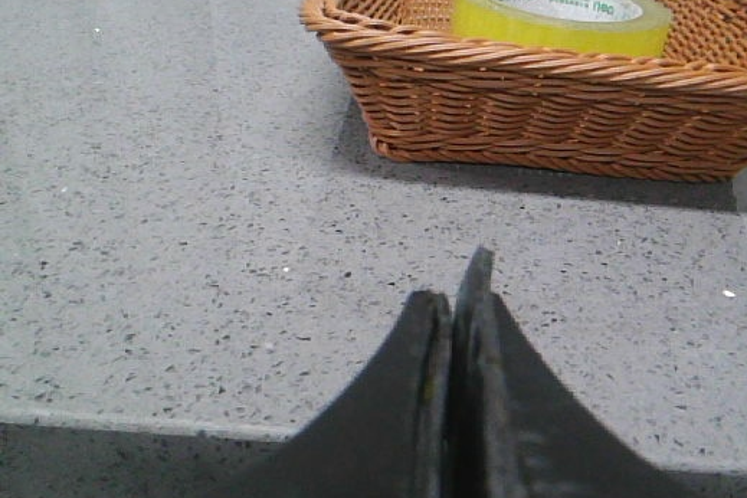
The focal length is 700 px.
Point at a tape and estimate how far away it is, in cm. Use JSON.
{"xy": [554, 23], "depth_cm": 31.8}
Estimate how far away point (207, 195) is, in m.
0.281
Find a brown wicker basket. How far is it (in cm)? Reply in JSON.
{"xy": [743, 77], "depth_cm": 27.4}
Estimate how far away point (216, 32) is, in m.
0.458
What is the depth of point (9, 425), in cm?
17.7
